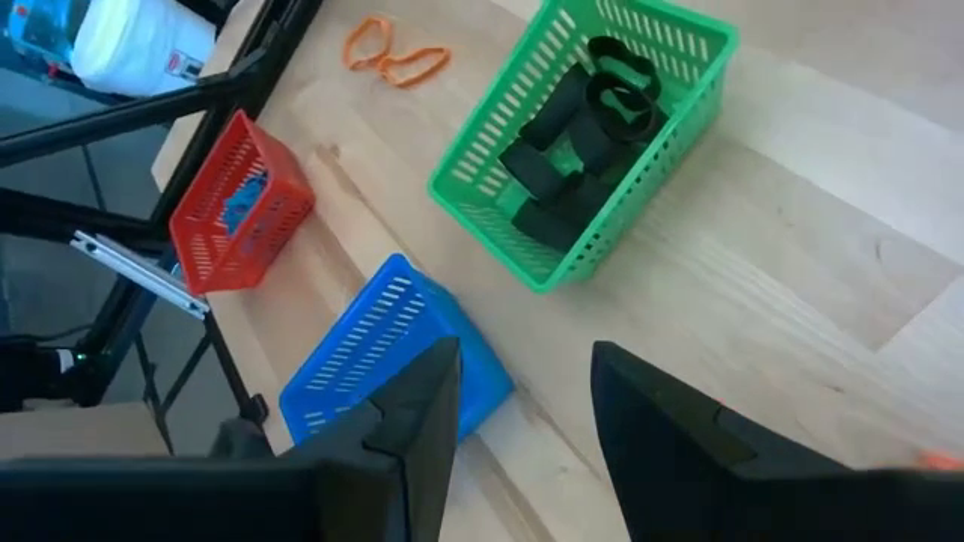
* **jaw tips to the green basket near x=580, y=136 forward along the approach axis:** 0.18 m
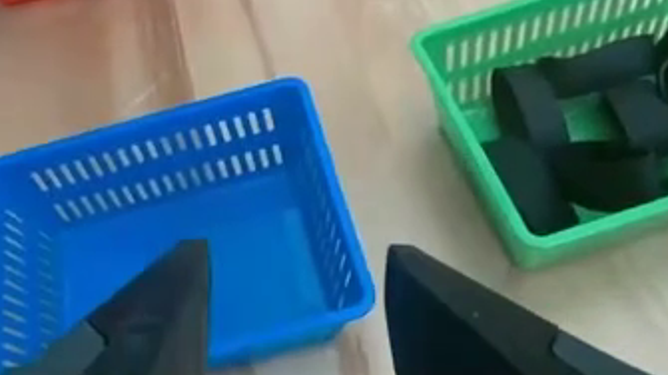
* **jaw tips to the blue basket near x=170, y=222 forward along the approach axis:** 0.19 m
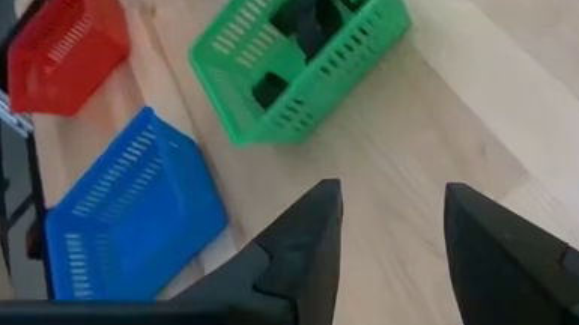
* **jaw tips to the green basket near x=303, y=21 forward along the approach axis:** 0.25 m
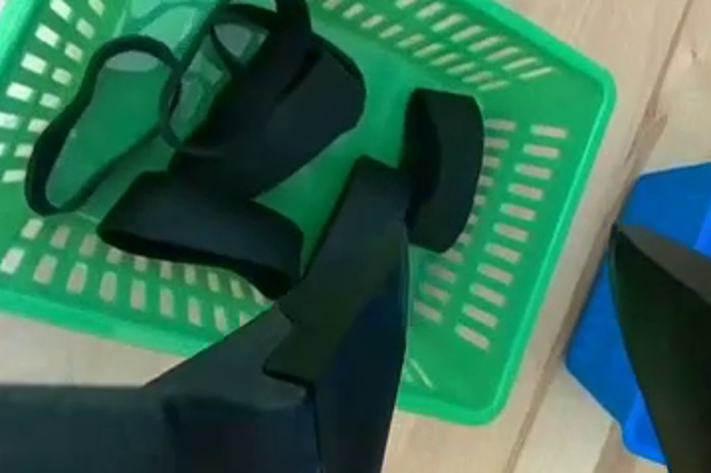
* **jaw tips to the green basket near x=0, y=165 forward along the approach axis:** 0.04 m
